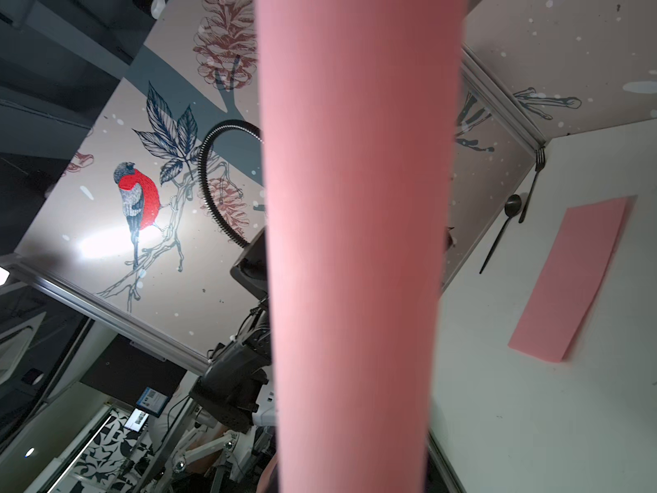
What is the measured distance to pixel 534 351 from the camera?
0.46 meters

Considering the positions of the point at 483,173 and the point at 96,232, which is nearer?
the point at 96,232

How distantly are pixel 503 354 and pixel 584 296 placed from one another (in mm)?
160

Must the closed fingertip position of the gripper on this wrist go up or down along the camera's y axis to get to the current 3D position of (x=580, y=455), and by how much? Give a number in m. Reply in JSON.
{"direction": "down", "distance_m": 0.200}

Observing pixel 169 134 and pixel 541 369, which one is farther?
pixel 169 134

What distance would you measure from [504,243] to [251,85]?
710mm

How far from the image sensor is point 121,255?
71.3 cm

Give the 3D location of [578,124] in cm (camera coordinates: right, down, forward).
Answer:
(61.4, -27.9, 65.3)

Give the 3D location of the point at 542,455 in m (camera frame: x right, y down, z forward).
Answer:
(0.300, 0.272, 0.378)

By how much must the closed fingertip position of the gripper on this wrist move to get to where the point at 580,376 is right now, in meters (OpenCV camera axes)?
(0.361, 0.125, 0.293)

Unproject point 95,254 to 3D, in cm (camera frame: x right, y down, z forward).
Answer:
(-57.5, 1.7, 70.3)

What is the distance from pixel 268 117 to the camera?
0.06 metres

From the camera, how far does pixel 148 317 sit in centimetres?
74.7

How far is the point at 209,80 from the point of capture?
667mm

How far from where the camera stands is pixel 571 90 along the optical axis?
1.986ft

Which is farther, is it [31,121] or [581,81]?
[31,121]

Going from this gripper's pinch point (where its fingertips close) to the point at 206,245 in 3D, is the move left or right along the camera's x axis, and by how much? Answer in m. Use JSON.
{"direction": "left", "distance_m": 0.321}

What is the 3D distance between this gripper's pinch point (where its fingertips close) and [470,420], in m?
0.53

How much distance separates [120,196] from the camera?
0.69 m

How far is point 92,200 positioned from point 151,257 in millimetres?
179

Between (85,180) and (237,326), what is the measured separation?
490mm

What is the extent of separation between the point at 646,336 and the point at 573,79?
51.9 centimetres

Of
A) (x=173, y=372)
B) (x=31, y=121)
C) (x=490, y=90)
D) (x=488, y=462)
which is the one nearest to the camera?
(x=488, y=462)

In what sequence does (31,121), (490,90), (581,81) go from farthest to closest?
(31,121)
(490,90)
(581,81)

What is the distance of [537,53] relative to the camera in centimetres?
59.1

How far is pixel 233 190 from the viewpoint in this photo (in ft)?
2.37

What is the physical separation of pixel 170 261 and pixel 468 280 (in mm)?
766
